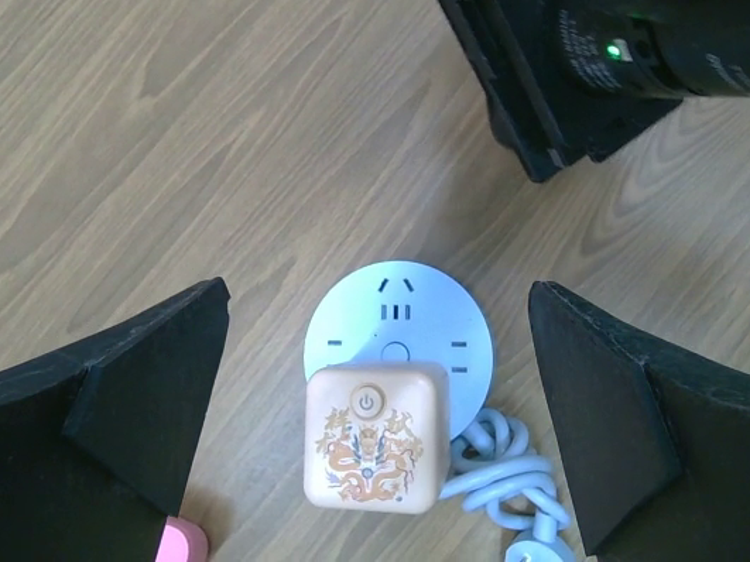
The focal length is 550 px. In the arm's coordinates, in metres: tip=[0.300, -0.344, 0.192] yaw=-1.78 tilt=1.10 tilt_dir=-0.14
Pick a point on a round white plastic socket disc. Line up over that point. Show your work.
Round white plastic socket disc: pixel (397, 311)
Going straight down, the gripper lands at: (423, 316)
Error right in the image: about -0.014 m
Error up in the image: about 0.003 m
Image right, in the arm's axes = (cos(yaw), sin(yaw)) = (cos(-1.78), sin(-1.78)) = (-0.208, -0.978)
Image up, in the arm's axes = (-sin(yaw), cos(yaw)) = (0.978, -0.208)
Move = error right * image right + error up * image up = -0.014 * (-0.208, -0.978) + 0.003 * (0.978, -0.208) = (0.006, 0.013) m
Target = tip + move = (0.300, -0.344) + (0.006, 0.013) = (0.306, -0.331) m
Length of the move = sqrt(0.006^2 + 0.013^2) = 0.014 m
Lined up already (within 0.02 m)? 0.014 < 0.02, so yes
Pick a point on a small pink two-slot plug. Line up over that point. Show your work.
Small pink two-slot plug: pixel (184, 540)
Going straight down, the gripper lands at: (423, 316)
Error right in the image: about -0.128 m
Error up in the image: about -0.114 m
Image right, in the arm's axes = (cos(yaw), sin(yaw)) = (cos(-1.78), sin(-1.78)) = (-0.208, -0.978)
Image up, in the arm's axes = (-sin(yaw), cos(yaw)) = (0.978, -0.208)
Move = error right * image right + error up * image up = -0.128 * (-0.208, -0.978) + (-0.114) * (0.978, -0.208) = (-0.085, 0.149) m
Target = tip + move = (0.300, -0.344) + (-0.085, 0.149) = (0.215, -0.195) m
Length of the move = sqrt((-0.085)^2 + 0.149^2) = 0.172 m
Lined up already (within 0.02 m)? 0.172 >= 0.02, so no
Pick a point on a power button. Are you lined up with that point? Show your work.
Power button: pixel (369, 400)
Going straight down, the gripper lands at: (423, 316)
Error right in the image: about -0.018 m
Error up in the image: about -0.036 m
Image right, in the arm's axes = (cos(yaw), sin(yaw)) = (cos(-1.78), sin(-1.78)) = (-0.208, -0.978)
Image up, in the arm's axes = (-sin(yaw), cos(yaw)) = (0.978, -0.208)
Move = error right * image right + error up * image up = -0.018 * (-0.208, -0.978) + (-0.036) * (0.978, -0.208) = (-0.031, 0.025) m
Target = tip + move = (0.300, -0.344) + (-0.031, 0.025) = (0.269, -0.319) m
Length of the move = sqrt((-0.031)^2 + 0.025^2) = 0.040 m
Lined up (within 0.02 m)? 0.040 >= 0.02, so no
